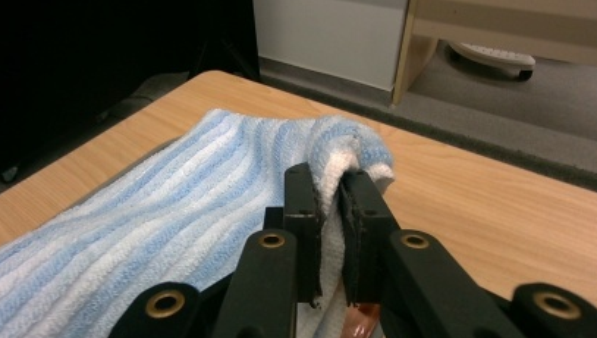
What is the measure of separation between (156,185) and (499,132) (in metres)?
1.40

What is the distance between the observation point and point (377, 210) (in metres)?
0.08

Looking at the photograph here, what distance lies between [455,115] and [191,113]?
1232 millimetres

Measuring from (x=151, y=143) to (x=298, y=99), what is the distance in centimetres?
19.6

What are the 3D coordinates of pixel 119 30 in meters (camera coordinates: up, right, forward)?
(0.542, -0.699, 1.232)

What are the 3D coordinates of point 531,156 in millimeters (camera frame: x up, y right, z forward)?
(46, 857, 1171)

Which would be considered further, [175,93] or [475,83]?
[475,83]

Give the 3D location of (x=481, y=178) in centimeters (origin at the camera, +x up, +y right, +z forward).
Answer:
(-1.0, 18.3, 31.8)

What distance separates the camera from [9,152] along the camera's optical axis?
113.4cm

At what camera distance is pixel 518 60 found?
4.770 feet

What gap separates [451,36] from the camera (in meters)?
1.15

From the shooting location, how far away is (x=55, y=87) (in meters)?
1.15

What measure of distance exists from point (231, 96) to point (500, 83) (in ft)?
4.95

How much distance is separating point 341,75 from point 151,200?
1.40 meters

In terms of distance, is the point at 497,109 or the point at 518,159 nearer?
the point at 518,159

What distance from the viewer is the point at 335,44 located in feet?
4.50

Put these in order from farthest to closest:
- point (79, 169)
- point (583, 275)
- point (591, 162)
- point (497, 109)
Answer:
point (497, 109), point (591, 162), point (79, 169), point (583, 275)

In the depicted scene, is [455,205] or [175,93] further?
[175,93]

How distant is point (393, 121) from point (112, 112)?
1290 millimetres

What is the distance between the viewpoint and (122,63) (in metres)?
1.28

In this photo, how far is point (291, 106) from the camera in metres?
0.42

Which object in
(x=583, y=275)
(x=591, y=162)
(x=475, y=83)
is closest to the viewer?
(x=583, y=275)

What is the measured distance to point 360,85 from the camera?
144.4 cm
